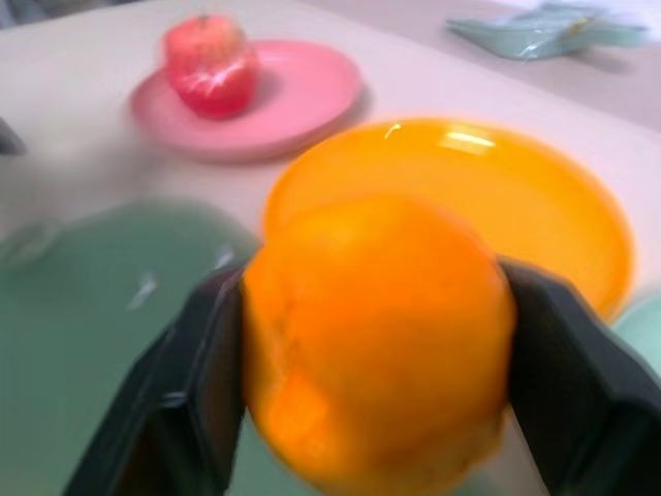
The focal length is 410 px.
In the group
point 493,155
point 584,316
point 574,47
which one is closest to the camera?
point 584,316

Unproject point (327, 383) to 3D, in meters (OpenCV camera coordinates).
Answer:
(0.000, 0.022, 0.067)

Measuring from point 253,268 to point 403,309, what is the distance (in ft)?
0.102

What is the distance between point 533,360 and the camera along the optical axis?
6.8cm

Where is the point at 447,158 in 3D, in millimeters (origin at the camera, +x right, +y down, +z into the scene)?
(86, -62, 285)

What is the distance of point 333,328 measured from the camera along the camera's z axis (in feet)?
0.223

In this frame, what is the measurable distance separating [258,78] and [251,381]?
0.371 meters

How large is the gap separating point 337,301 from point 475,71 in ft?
1.317

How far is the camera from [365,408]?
2.58 inches

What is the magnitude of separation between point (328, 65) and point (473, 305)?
370 millimetres

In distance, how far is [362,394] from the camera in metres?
0.066

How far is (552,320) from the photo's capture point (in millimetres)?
65

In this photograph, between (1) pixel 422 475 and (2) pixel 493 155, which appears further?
(2) pixel 493 155

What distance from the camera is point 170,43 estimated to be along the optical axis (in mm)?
321

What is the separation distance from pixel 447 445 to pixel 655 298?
17.2 centimetres

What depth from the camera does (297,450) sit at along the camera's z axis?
0.068 m

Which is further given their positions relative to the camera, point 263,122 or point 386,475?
point 263,122

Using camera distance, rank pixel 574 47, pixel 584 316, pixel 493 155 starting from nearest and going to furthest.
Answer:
pixel 584 316
pixel 493 155
pixel 574 47

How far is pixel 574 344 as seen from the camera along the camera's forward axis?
61 mm

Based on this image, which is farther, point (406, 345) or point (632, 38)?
point (632, 38)

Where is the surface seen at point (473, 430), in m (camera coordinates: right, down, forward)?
(0.026, 0.032, 0.072)

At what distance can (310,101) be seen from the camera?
1.153 ft
